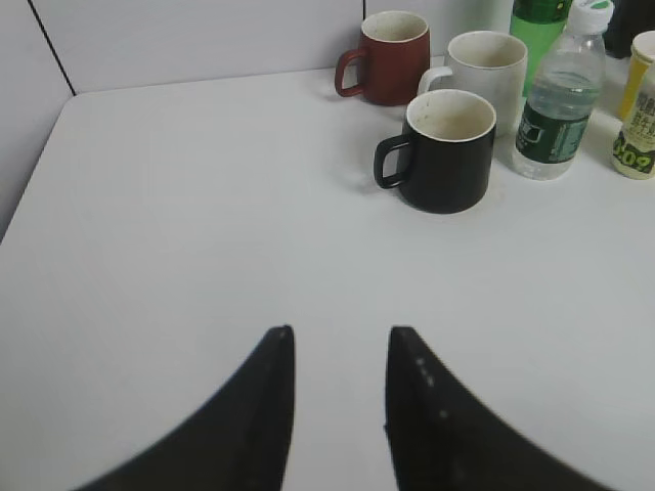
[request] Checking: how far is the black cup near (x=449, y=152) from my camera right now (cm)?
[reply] About 43.3 centimetres from the camera.
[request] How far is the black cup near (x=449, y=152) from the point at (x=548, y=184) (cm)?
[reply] I get 14.2 centimetres.
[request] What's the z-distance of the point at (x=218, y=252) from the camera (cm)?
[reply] 47.2 centimetres or so.
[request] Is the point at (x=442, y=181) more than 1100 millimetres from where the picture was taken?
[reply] Nope
